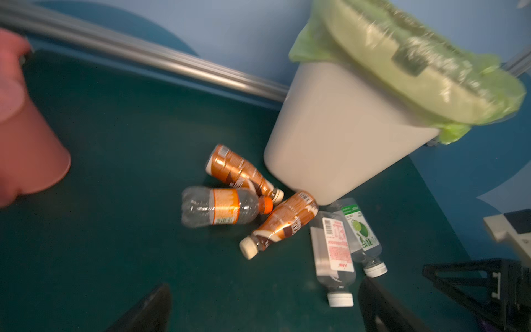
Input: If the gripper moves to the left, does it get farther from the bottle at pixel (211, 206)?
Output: no
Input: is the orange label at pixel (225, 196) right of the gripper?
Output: no
